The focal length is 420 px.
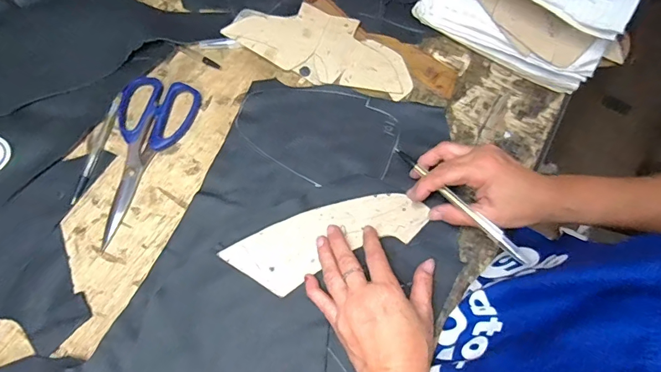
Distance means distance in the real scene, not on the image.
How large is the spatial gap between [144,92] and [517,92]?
1.353 ft

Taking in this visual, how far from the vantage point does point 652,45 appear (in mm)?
1454

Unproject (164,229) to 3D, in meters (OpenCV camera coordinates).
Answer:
(-0.162, 0.042, 0.409)

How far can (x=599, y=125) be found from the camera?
1.330 metres

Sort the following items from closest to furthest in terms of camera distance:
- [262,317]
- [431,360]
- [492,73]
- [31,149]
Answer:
[431,360], [262,317], [31,149], [492,73]

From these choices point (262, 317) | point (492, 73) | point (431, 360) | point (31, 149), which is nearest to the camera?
point (431, 360)

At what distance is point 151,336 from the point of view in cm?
37.1

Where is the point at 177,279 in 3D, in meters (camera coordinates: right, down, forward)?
(-0.142, 0.087, 0.389)

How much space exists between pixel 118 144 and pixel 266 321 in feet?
0.799

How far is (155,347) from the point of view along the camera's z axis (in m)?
0.367

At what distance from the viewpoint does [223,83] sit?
0.467 metres

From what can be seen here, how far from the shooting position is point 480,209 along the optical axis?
37.9 centimetres

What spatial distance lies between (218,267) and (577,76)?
0.416 m

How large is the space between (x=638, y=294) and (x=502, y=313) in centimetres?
10.0

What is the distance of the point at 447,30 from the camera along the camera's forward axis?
1.567 feet

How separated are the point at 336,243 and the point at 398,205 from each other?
7.6 centimetres

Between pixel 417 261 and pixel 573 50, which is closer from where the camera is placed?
pixel 417 261

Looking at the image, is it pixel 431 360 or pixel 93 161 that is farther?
pixel 93 161

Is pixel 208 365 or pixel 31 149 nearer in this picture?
pixel 208 365

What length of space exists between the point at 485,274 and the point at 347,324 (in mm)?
129

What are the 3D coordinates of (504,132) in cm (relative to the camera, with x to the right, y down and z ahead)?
(18.7, -5.8, 45.1)

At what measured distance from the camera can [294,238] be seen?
0.402 m

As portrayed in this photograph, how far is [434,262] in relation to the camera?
39.2 cm
